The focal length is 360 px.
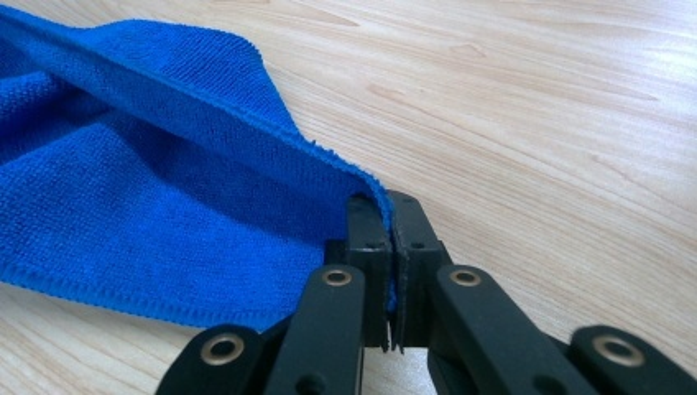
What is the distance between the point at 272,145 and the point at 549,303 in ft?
0.38

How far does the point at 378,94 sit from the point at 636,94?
0.457 feet

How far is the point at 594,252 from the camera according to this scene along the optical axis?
0.14 m

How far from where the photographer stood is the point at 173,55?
16.5 cm

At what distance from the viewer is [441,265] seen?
0.08m

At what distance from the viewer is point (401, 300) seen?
7.8 cm

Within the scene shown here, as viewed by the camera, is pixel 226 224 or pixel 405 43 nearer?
pixel 226 224

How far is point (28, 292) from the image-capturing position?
140mm

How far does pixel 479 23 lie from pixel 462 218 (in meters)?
0.15

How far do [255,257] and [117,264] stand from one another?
1.76 inches

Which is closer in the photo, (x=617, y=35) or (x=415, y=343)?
(x=415, y=343)

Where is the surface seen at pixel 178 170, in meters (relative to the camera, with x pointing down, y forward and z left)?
(-0.012, 0.160, 0.076)

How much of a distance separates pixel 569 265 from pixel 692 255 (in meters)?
0.05

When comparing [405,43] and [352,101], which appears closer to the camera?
[352,101]

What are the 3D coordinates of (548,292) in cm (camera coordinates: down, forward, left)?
(3.6, 13.3, -7.5)

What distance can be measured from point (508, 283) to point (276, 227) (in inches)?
3.61

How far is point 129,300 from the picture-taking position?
11.2 cm

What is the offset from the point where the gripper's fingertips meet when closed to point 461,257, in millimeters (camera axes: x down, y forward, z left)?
(18, 30, -36)

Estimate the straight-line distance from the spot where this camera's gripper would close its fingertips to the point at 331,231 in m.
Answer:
0.03

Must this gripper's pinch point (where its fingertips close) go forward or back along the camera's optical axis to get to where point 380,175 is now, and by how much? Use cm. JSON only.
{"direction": "forward", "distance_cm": 5.4}

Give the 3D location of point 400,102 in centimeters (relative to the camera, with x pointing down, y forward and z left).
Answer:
(-5.1, 19.4, -2.8)

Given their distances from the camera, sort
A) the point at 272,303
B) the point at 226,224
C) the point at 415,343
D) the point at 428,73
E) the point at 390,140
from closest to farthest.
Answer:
the point at 415,343, the point at 272,303, the point at 226,224, the point at 390,140, the point at 428,73

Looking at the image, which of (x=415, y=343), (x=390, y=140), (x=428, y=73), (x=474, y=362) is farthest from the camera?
(x=428, y=73)

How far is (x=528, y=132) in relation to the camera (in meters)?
0.18

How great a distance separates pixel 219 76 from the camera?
0.563 ft

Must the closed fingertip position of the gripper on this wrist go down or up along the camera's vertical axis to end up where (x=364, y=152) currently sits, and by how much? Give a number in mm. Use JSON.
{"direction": "up", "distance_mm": 28}

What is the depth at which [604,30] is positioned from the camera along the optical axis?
0.740 ft
